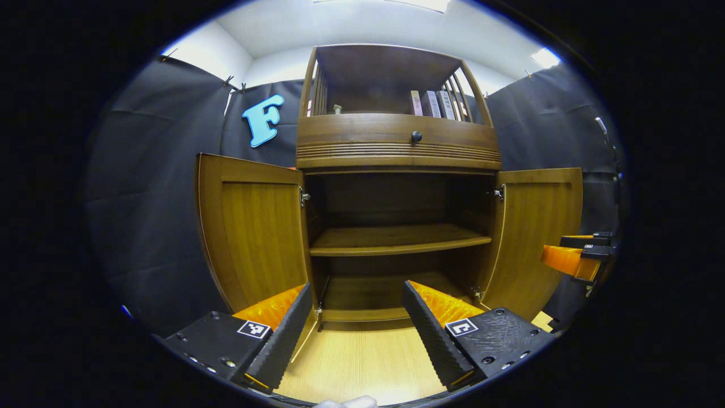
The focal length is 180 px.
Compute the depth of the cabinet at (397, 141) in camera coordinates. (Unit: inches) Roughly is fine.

roughly 15 in

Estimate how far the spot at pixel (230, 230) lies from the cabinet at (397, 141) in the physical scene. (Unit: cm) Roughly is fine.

roughly 37 cm

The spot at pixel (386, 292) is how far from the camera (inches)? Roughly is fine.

roughly 25 in

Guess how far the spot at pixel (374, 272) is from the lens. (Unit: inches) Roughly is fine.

roughly 31 in

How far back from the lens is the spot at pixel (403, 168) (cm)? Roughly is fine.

roughly 39 cm

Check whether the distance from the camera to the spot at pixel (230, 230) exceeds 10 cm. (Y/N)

Y

